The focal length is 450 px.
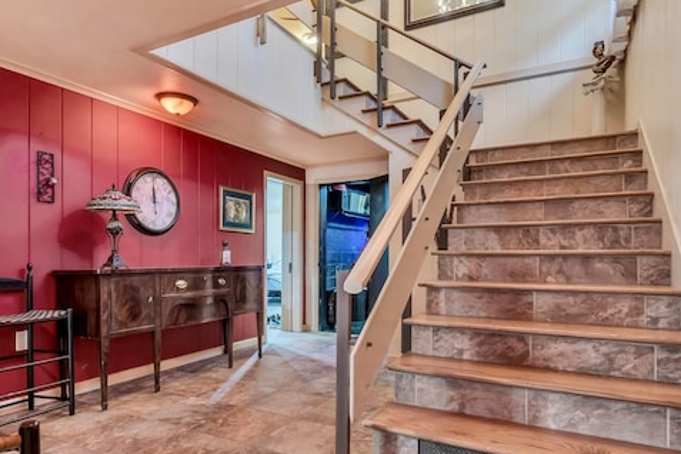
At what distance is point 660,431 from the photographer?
150 cm

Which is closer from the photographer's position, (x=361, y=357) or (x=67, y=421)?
(x=361, y=357)

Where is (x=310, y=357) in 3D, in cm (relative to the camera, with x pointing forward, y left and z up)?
(427, 29, -126)

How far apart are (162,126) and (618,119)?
3.86m

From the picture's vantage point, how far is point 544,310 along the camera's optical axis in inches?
83.1

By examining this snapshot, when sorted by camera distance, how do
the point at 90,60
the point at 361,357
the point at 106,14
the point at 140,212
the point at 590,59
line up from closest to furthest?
the point at 361,357
the point at 106,14
the point at 90,60
the point at 140,212
the point at 590,59

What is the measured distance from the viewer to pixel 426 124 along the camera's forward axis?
4.61 metres

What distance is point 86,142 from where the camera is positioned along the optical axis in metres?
3.24

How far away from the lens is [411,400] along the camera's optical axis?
1.88 meters

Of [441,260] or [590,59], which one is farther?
[590,59]

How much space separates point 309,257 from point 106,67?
3.32 metres

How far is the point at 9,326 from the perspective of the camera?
2689 millimetres

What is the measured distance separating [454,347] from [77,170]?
112 inches

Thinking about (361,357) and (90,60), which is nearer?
(361,357)

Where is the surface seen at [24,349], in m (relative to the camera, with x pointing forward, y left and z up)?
(2.77, 2.01, -0.78)

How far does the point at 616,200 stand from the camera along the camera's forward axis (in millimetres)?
2580

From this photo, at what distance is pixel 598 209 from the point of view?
8.64 feet

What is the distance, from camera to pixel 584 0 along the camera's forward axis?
14.3 feet

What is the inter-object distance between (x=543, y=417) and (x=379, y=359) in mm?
645

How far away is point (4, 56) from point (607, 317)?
3578 millimetres

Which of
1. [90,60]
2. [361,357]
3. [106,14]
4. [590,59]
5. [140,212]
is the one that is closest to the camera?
[361,357]

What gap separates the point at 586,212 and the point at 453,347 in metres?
1.28

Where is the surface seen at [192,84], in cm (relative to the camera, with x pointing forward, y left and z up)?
(315, 105, 100)
